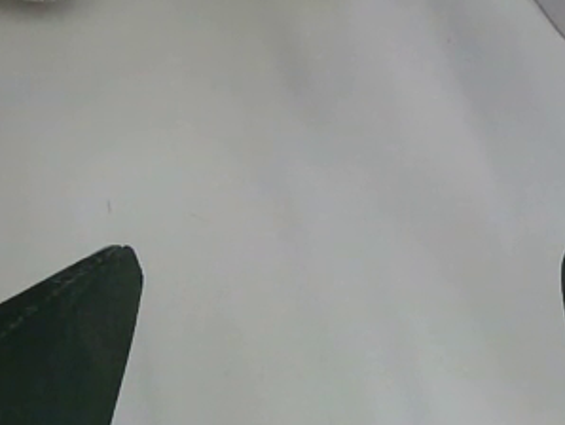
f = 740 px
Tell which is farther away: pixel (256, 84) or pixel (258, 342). pixel (256, 84)
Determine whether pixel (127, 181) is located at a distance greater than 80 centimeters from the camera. no
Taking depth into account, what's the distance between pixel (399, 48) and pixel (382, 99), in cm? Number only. 6.2
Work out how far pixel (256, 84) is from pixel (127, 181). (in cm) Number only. 12.6
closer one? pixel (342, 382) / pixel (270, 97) pixel (342, 382)
